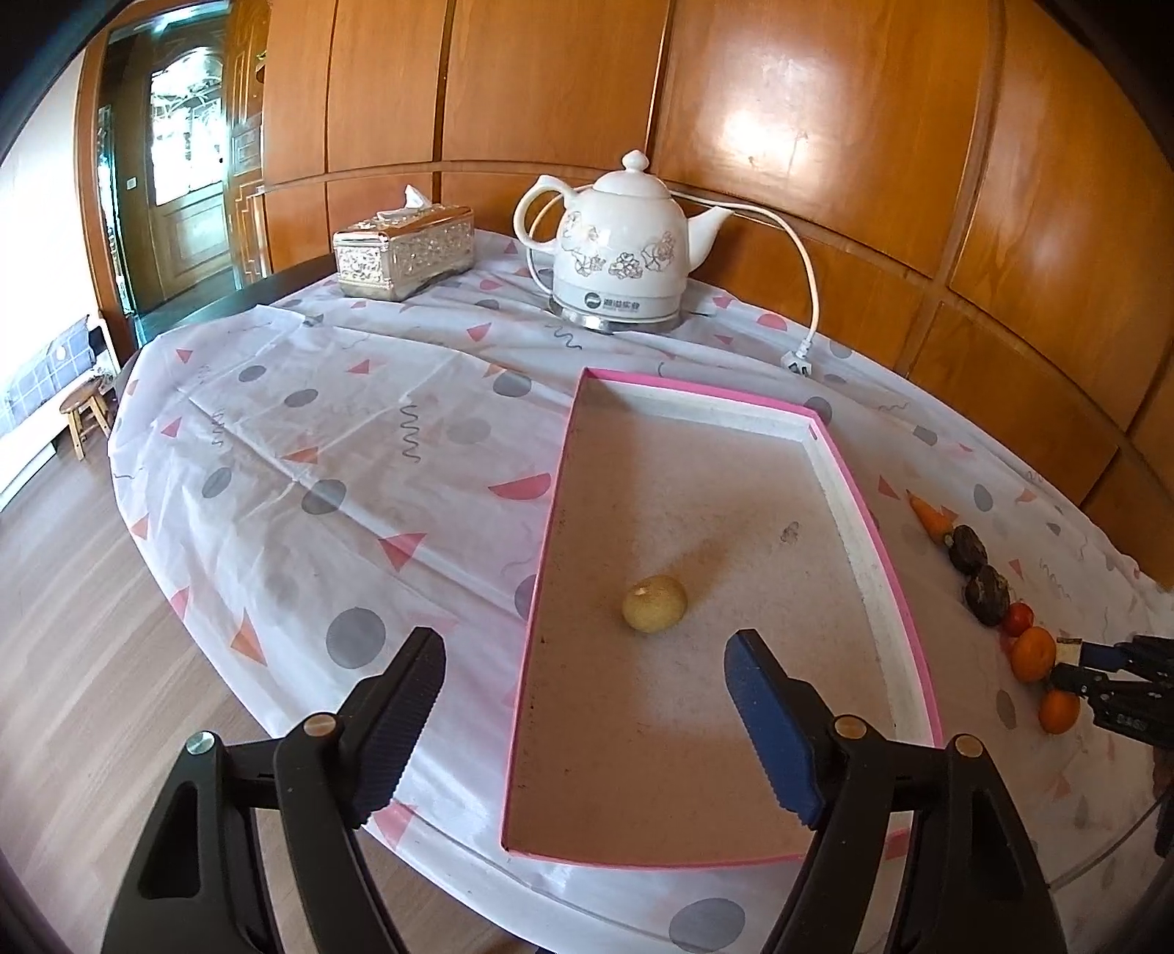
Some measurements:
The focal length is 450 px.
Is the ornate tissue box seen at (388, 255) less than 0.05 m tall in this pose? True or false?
False
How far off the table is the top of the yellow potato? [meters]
0.023 m
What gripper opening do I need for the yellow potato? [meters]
0.030 m
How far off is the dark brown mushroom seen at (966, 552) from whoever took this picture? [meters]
0.262 m
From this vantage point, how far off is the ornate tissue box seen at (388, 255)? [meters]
0.439 m
